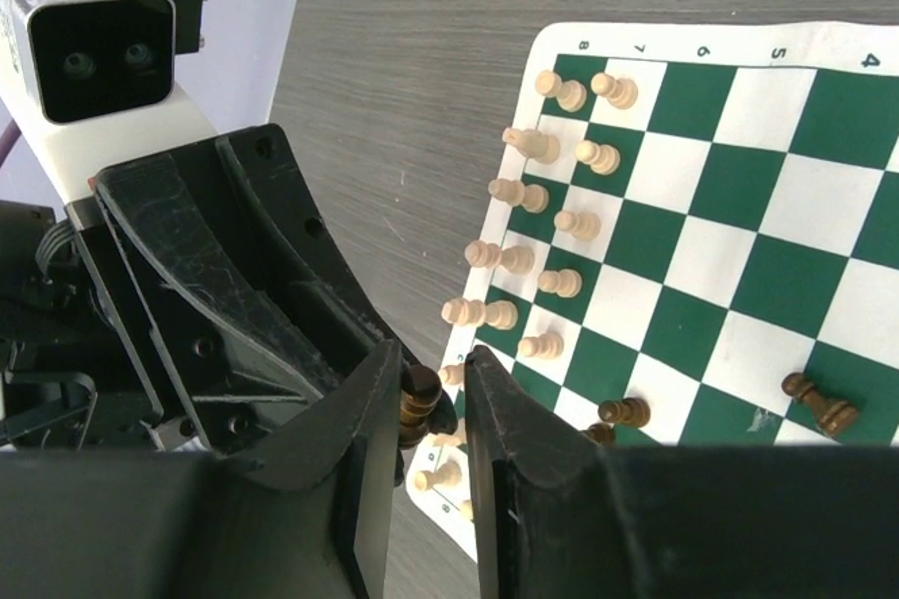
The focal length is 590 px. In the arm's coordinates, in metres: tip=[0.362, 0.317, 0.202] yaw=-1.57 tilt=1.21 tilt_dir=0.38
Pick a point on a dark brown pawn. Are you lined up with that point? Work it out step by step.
Dark brown pawn: at (833, 410)
Going straight down, the gripper lands at: (709, 368)
Offset right in the picture ~ 0.052 m
Offset up in the picture ~ -0.018 m
Picture right, in the arm's axes = (cos(yaw), sin(yaw)) = (cos(-1.57), sin(-1.57)) = (0.001, -1.000)
Picture up, in the arm's axes = (-sin(yaw), cos(yaw)) = (1.000, 0.001)
Move = offset right * picture right + offset up * picture up = 0.052 * (0.001, -1.000) + (-0.018) * (1.000, 0.001) = (-0.018, -0.052) m
New position = tip + move = (0.362, 0.317) + (-0.018, -0.052) = (0.344, 0.265) m
Length of the move = sqrt((-0.018)**2 + (-0.052)**2) = 0.055 m
Lined up (within 0.02 m)? 0.055 >= 0.02, so no
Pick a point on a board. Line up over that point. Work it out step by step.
Board: at (805, 248)
Going straight down, the gripper lands at: (709, 368)
Offset right in the picture ~ 0.046 m
Offset up in the picture ~ 0.051 m
Picture right, in the arm's axes = (cos(yaw), sin(yaw)) = (cos(-1.57), sin(-1.57)) = (0.001, -1.000)
Picture up, in the arm's axes = (-sin(yaw), cos(yaw)) = (1.000, 0.001)
Move = offset right * picture right + offset up * picture up = 0.046 * (0.001, -1.000) + 0.051 * (1.000, 0.001) = (0.051, -0.046) m
New position = tip + move = (0.362, 0.317) + (0.051, -0.046) = (0.413, 0.271) m
Length of the move = sqrt(0.051**2 + (-0.046)**2) = 0.069 m
Lined up already (within 0.02 m)? 0.069 >= 0.02, so no
